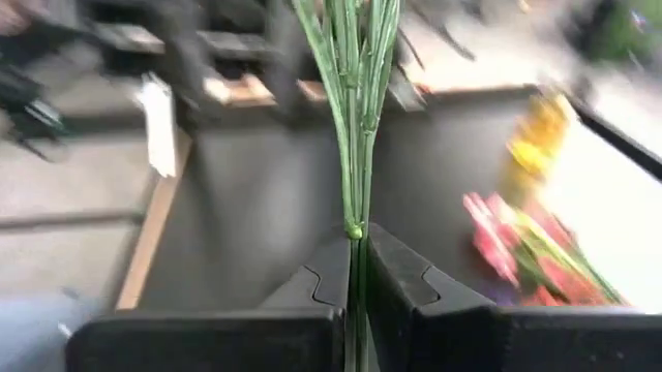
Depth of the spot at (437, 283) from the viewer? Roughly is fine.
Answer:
That's 0.07 meters.
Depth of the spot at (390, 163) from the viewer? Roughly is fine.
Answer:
That's 0.53 meters.
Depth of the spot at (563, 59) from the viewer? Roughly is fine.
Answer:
That's 3.02 meters.
